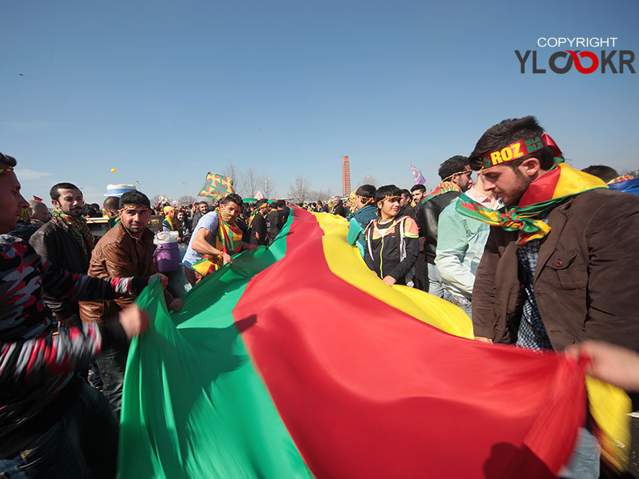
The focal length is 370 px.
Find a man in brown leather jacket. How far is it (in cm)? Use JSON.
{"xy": [122, 263], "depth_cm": 182.6}
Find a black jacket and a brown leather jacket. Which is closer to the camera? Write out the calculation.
Black jacket: at (61, 257), depth ≈ 205.3 cm
Brown leather jacket: at (118, 265), depth ≈ 181.2 cm
Compare the depths: 181.2 < 205.3
Closer to the camera: brown leather jacket
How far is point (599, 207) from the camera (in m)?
1.12
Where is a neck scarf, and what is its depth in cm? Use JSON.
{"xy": [533, 203], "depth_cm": 125.0}
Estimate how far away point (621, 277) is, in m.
1.08
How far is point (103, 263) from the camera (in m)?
1.82
